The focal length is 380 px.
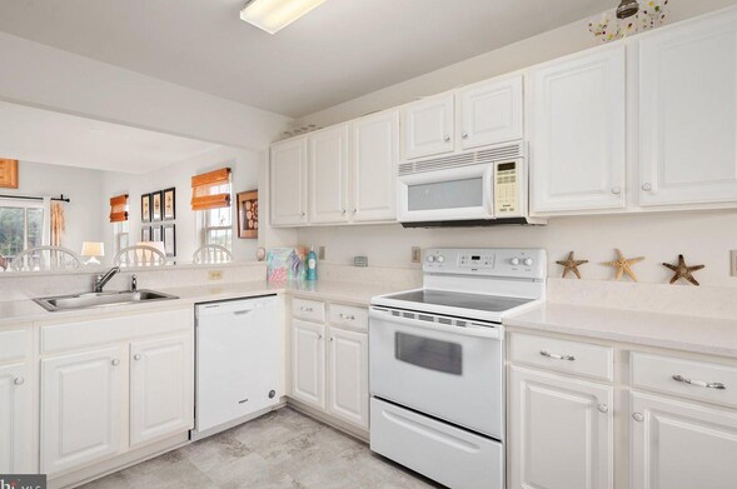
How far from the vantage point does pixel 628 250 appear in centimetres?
194

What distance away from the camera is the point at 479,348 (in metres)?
1.78

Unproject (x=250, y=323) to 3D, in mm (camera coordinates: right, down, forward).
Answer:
(-798, 532, 2594)

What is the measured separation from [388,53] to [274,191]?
1.58 metres

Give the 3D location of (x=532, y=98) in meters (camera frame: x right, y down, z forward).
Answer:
(0.83, -0.74, 1.94)

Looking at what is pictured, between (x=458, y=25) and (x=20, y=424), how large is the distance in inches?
116

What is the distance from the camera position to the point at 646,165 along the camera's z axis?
167 centimetres

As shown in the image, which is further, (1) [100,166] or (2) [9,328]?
(1) [100,166]

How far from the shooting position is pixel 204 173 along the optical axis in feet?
17.6

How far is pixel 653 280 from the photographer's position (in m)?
1.87

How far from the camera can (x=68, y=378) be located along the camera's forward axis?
6.11 ft

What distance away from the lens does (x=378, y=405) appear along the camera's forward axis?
2.21m

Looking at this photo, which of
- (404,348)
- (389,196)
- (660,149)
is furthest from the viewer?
(389,196)

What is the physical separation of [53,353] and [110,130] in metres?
3.58

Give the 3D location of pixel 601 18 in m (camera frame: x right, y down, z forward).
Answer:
(1.21, -1.19, 2.01)

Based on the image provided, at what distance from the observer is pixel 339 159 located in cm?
286

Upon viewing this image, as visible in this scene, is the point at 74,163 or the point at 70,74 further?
the point at 74,163

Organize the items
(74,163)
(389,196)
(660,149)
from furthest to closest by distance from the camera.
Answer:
(74,163) > (389,196) > (660,149)

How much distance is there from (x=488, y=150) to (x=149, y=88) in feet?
7.87

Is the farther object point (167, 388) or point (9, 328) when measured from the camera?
point (167, 388)

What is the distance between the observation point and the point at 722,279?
1713mm

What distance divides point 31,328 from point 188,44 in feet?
5.77

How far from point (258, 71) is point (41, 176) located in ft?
21.9
